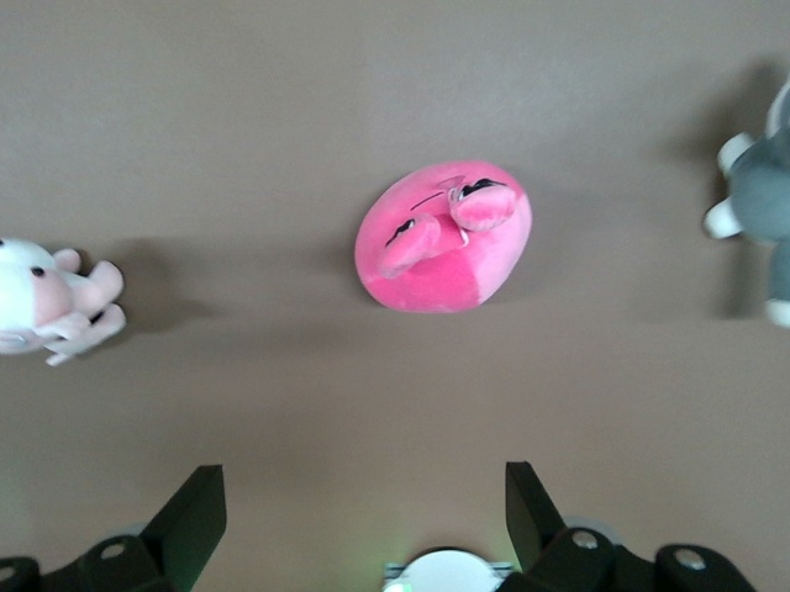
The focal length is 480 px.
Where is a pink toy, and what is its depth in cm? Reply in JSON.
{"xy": [442, 237], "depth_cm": 41.3}
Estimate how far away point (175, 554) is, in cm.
11.6
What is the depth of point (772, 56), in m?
0.506
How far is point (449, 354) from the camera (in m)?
0.608
